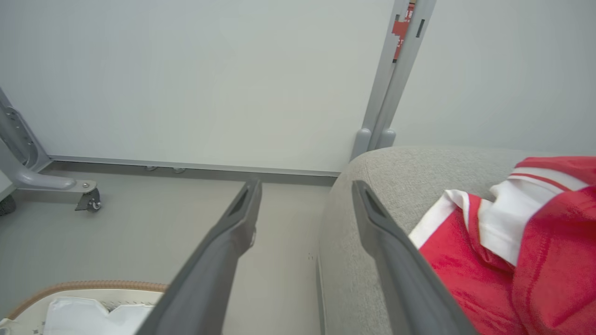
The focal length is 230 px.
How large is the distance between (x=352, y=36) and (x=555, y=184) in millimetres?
435

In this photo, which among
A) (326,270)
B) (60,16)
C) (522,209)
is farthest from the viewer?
(60,16)

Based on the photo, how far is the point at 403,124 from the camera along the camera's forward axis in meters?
0.619

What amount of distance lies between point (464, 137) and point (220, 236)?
76.1 cm

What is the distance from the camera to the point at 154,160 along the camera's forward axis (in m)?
0.683

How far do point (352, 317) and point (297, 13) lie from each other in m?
0.523

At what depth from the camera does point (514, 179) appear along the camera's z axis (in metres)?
0.223

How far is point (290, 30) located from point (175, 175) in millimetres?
576

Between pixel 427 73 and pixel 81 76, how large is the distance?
32.58 inches

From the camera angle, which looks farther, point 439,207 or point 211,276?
point 439,207

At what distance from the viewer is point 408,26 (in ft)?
1.575

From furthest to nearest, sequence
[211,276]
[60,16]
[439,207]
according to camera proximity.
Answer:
1. [60,16]
2. [439,207]
3. [211,276]

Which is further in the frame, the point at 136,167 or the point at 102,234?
the point at 136,167

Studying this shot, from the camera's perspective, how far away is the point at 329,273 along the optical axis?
33.5 centimetres

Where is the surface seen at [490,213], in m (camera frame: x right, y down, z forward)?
(0.162, 0.040, 0.188)

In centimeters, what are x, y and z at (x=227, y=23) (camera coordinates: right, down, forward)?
(-14.4, -29.7, 46.9)

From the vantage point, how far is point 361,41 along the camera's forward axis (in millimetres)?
493

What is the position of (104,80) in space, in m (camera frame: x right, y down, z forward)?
(-0.466, -0.207, 0.536)

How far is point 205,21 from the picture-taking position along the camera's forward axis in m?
0.466

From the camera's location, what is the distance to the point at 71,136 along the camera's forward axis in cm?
62.8

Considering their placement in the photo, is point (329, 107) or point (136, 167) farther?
point (136, 167)

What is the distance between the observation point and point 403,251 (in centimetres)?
7.2

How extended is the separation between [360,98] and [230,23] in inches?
13.35
